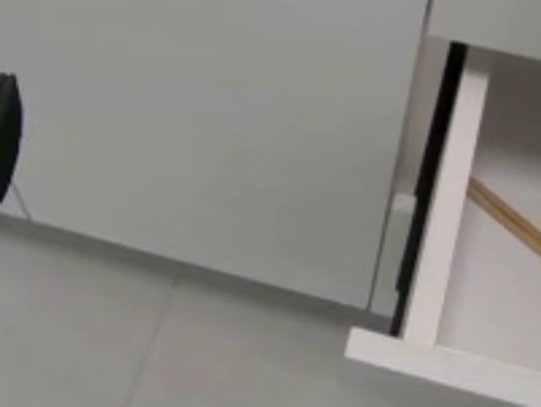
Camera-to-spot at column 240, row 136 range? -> 702 millimetres
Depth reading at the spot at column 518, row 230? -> 673 millimetres
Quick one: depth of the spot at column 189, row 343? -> 1012 millimetres
